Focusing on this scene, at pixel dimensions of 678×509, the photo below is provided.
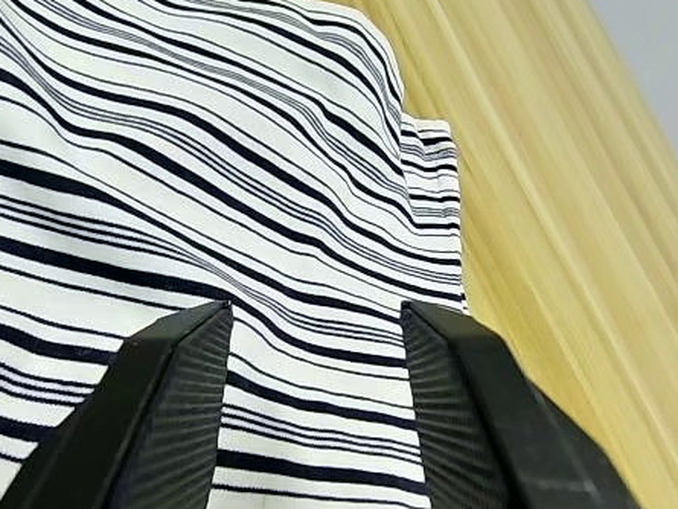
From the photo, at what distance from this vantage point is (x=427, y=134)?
0.258 metres

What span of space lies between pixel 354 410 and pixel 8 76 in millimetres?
139

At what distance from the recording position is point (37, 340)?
4.17 inches

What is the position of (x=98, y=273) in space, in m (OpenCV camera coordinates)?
(-0.063, 0.005, 0.120)

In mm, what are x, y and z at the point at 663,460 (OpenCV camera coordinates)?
(195, 124, 276)

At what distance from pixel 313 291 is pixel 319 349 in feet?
0.071

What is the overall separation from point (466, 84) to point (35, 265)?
0.291m

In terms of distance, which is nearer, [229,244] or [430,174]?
[229,244]

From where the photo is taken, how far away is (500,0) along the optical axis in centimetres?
44.9

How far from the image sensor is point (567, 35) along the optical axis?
559mm

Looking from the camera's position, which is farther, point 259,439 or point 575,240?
point 575,240

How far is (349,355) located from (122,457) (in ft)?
0.370

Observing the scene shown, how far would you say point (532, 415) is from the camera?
60 mm

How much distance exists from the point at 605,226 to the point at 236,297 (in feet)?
1.131

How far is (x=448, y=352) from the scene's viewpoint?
0.071 metres

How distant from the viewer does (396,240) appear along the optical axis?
206mm

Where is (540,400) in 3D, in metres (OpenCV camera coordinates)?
(0.027, 0.020, 0.063)

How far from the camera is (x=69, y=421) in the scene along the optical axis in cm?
6.0

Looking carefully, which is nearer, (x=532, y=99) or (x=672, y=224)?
(x=532, y=99)

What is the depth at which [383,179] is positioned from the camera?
0.216 m

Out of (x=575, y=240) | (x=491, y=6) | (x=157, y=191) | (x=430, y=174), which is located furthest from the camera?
(x=491, y=6)

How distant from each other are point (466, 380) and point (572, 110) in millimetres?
464

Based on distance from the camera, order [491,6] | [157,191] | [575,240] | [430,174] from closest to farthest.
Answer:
1. [157,191]
2. [430,174]
3. [575,240]
4. [491,6]
